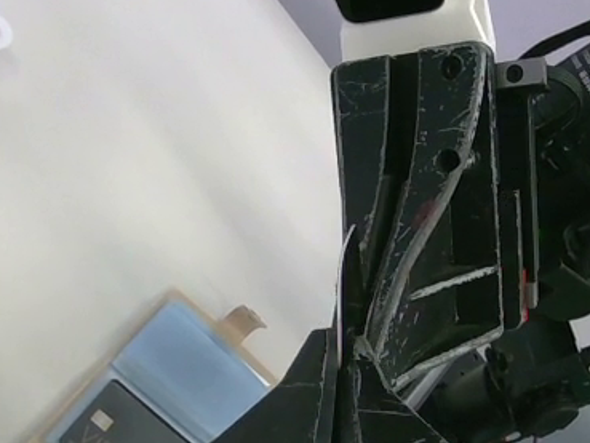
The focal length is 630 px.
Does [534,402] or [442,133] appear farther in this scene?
[534,402]

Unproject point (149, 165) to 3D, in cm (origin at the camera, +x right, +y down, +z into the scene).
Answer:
(-11.3, -4.3, 49.9)

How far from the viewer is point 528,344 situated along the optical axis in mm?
449

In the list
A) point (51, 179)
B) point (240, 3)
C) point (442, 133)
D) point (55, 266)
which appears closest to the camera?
point (442, 133)

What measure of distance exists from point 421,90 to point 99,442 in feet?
0.840

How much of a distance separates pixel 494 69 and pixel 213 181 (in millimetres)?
348

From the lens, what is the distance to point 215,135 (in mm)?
573

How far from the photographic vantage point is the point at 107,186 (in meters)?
0.460

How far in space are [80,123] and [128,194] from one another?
0.066 meters

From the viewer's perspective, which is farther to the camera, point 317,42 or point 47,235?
point 317,42

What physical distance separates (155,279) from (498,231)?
0.923 feet

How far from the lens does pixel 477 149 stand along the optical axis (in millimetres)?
209

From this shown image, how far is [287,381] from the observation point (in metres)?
0.109

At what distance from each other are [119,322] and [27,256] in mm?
67

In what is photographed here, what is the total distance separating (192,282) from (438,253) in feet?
0.928

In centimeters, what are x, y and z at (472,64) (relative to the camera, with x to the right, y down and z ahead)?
(5.8, -5.1, 20.5)

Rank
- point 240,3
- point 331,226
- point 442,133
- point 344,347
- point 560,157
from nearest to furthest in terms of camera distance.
point 344,347, point 442,133, point 560,157, point 331,226, point 240,3

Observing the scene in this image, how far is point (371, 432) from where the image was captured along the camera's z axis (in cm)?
8.6

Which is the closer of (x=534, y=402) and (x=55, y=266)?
(x=55, y=266)

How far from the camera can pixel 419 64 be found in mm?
212

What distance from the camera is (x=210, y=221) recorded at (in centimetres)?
50.3

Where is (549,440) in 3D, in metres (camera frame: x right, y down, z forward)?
(0.272, 0.234, 0.636)

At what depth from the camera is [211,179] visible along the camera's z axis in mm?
534
